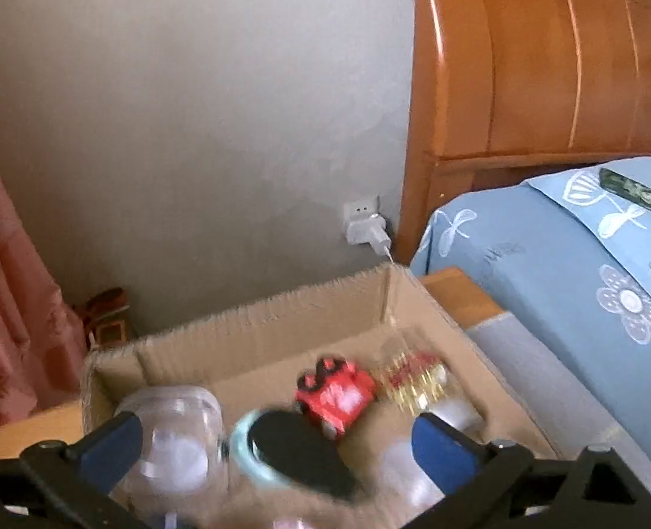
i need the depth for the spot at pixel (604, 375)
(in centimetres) I'd say 47.6 centimetres.
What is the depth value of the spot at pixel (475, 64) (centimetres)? About 65.4 centimetres.
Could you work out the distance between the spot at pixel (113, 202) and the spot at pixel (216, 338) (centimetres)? approx 56.3 centimetres
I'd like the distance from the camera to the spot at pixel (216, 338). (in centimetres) Its depth is about 30.4 centimetres.
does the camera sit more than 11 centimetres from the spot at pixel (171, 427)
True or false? True.
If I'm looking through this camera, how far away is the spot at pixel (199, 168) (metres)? Estimated at 0.778 metres.
